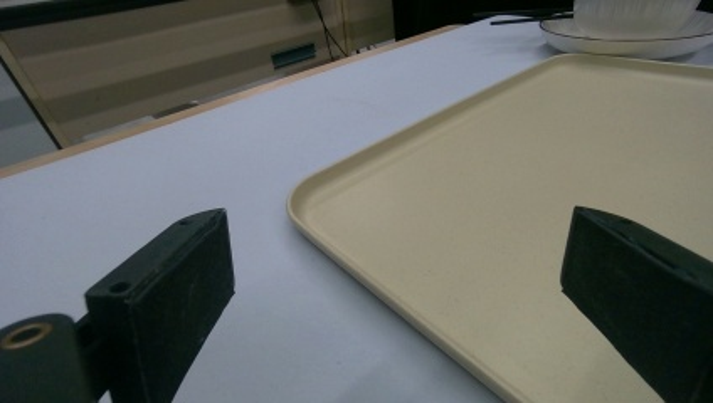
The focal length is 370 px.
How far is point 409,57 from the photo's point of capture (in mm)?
489

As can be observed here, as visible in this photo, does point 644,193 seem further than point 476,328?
Yes

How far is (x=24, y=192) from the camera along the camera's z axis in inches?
11.57

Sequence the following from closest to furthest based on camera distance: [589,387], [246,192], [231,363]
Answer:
1. [589,387]
2. [231,363]
3. [246,192]

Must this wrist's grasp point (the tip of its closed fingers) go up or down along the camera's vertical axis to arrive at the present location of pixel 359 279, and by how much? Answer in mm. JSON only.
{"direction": "down", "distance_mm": 29}

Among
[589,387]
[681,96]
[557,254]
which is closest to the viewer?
[589,387]

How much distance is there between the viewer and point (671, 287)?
6.6cm

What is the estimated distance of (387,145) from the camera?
0.905 ft

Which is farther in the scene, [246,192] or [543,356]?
[246,192]

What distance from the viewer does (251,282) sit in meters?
0.188

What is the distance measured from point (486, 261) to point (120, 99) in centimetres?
133.3

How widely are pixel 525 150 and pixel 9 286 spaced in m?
0.333

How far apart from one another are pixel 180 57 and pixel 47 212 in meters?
1.134

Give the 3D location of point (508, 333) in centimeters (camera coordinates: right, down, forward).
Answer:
(6.2, 5.4, 14.8)

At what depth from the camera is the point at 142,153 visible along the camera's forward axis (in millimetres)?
329

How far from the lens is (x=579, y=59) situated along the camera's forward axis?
38.7 cm

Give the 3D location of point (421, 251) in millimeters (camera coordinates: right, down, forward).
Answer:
(34, 26, 192)

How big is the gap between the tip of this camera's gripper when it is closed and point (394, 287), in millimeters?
69

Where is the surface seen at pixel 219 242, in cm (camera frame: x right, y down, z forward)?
(-3.3, 1.0, 8.9)

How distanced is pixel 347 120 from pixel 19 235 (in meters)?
0.260

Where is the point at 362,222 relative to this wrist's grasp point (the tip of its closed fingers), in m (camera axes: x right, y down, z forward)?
(-0.006, 0.005, 0.102)

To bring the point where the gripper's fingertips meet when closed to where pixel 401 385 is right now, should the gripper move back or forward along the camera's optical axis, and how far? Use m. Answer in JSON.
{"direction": "forward", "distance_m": 0.024}

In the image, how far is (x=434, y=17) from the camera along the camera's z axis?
4.018 feet

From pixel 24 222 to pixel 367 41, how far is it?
1604 millimetres

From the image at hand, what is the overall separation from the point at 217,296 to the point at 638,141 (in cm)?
29.4

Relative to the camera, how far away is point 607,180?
223 millimetres

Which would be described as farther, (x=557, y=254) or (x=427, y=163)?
(x=427, y=163)
